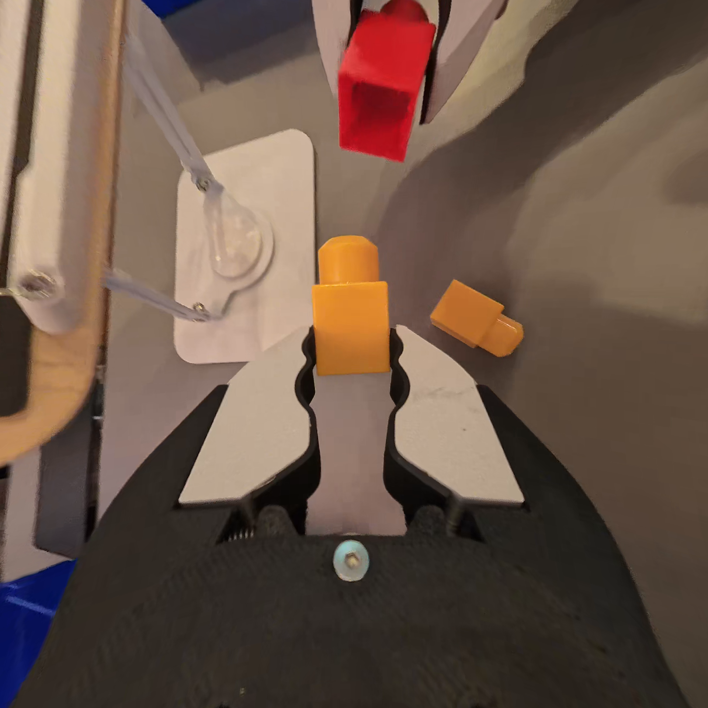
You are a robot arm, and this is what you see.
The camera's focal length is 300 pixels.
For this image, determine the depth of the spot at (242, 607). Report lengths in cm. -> approx. 4.4 centimetres
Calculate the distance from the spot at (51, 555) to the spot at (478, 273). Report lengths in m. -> approx. 0.583 metres
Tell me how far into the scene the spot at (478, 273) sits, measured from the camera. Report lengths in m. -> approx. 0.233 metres
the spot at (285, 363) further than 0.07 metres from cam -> yes
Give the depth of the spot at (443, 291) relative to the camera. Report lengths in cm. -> approx. 24.1 centimetres
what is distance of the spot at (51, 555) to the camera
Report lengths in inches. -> approx. 14.5 inches
